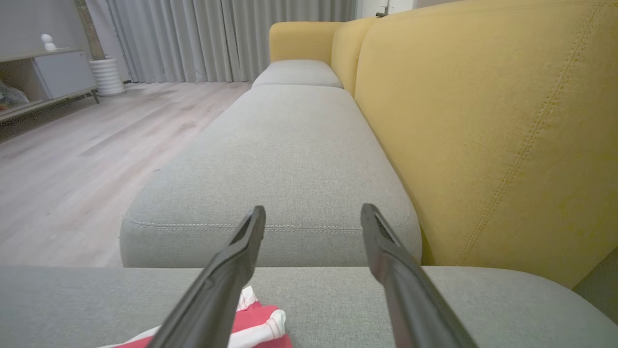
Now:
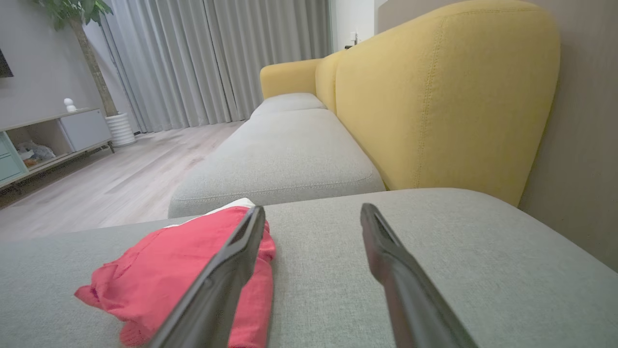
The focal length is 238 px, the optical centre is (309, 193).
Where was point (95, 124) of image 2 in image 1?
[76, 68]
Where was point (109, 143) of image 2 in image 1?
[93, 91]
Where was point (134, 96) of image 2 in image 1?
[126, 39]
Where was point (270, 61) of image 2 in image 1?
[283, 16]
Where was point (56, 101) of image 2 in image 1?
[34, 36]
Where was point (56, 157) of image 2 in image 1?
[30, 103]
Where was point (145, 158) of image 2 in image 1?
[130, 115]
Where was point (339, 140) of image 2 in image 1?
[363, 147]
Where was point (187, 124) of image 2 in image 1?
[183, 79]
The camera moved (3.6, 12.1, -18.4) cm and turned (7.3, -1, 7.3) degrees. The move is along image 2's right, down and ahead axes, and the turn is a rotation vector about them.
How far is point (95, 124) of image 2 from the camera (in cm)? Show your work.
Match in image 1: (76, 68)
Lens distortion: too large to triangulate
Depth ≈ 230.0 cm
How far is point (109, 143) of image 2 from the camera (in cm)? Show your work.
Match in image 1: (93, 91)
Lens distortion: too large to triangulate
Depth ≈ 252.5 cm
